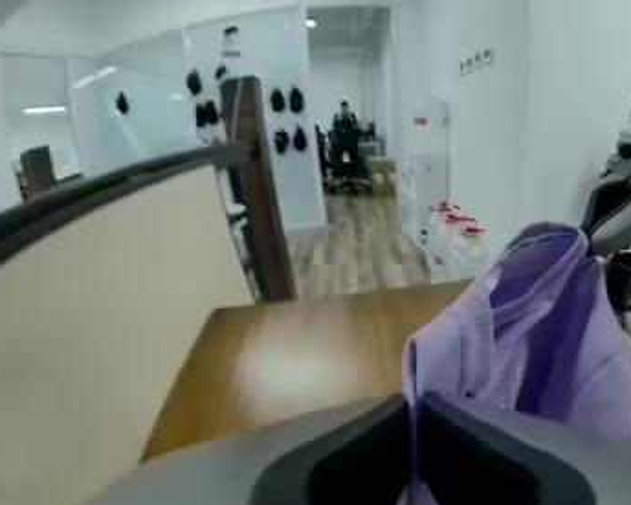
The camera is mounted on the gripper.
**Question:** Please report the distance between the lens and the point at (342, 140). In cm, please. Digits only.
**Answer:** 431.2

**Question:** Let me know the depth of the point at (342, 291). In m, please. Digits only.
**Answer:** 1.944

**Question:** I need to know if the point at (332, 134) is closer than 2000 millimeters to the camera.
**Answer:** No

